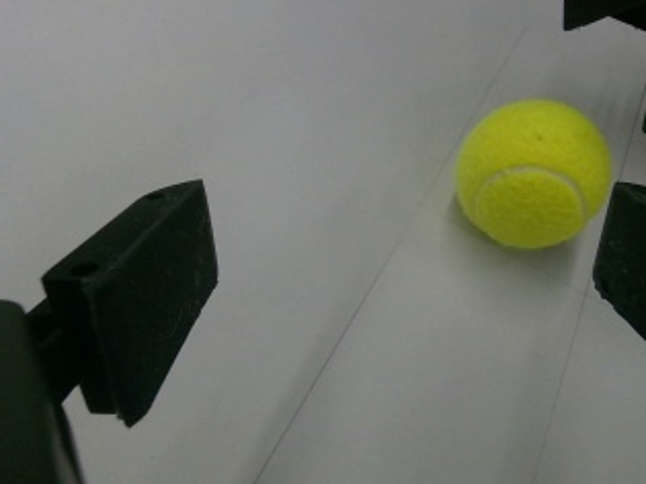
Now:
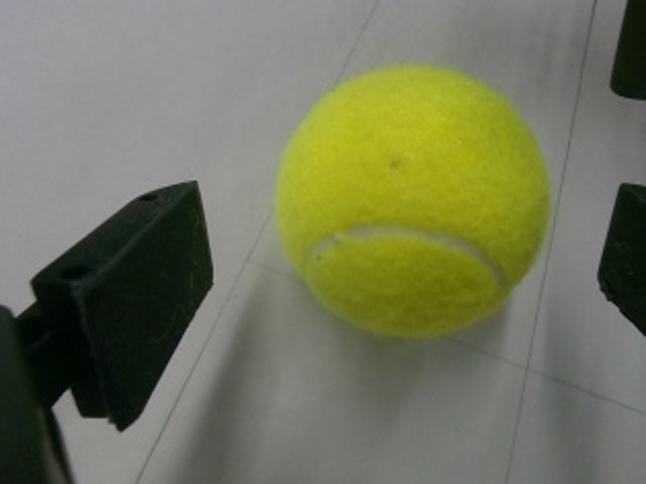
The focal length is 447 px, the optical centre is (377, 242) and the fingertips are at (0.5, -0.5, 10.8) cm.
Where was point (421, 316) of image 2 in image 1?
[540, 219]
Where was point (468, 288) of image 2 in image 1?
[568, 204]
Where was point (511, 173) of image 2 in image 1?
[594, 152]
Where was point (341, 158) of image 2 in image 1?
[511, 135]
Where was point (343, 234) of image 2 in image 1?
[508, 170]
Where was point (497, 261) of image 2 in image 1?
[583, 193]
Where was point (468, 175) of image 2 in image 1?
[575, 147]
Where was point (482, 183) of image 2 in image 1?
[581, 152]
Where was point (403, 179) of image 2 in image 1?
[543, 145]
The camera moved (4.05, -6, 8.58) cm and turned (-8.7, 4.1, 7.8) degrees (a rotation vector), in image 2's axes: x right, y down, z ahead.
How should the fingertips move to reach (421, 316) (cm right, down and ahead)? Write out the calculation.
Same point in image 1: (540, 219)
Lens distortion: small
Without the rotation = (540, 219) rotated by (8.7, -4.1, -7.8) degrees = (499, 131)
Disparity in y = 131 - 316 = -185 px
Pixels from centre = 131 - 242 = -111 px
Depth = (focal length * move down - pixels from centre * move ahead) / disparity = (447 * (-6) - (-111) * 8.58) / (-185) = (-2682 - (-952.38)) / (-185) = -1729.62 / (-185) = 9.3 cm
Right of the camera = (x - centre x) * depth / focal length = (421 - 377) * 9.3 / 447 = 0.9 cm
Down from the camera = (y - centre y) * depth / focal length = (316 - 242) * 9.3 / 447 = 1.5 cm
Offset = (right, down, depth) - fingertips = (0.9, 1.5, 9.3) - (0.5, -0.5, 10.8) = (0.4, 2.0, -1.5) cm
Between the fingers? maybe
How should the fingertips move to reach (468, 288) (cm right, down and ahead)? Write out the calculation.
Same point in image 1: (568, 204)
Lens distortion: small
Without the rotation = (568, 204) rotated by (8.7, -4.1, -7.8) degrees = (525, 113)
Disparity in y = 113 - 288 = -175 px
Pixels from centre = 113 - 242 = -129 px
Depth = (focal length * move down - pixels from centre * move ahead) / disparity = (447 * (-6) - (-129) * 8.58) / (-175) = (-2682 - (-1106.82)) / (-175) = -1575.18 / (-175) = 9.0 cm
Right of the camera = (x - centre x) * depth / focal length = (468 - 377) * 9.0 / 447 = 1.8 cm
Down from the camera = (y - centre y) * depth / focal length = (288 - 242) * 9.0 / 447 = 0.9 cm
Offset = (right, down, depth) - fingertips = (1.8, 0.9, 9.0) - (0.5, -0.5, 10.8) = (1.3, 1.4, -1.8) cm
Between the fingers? yes
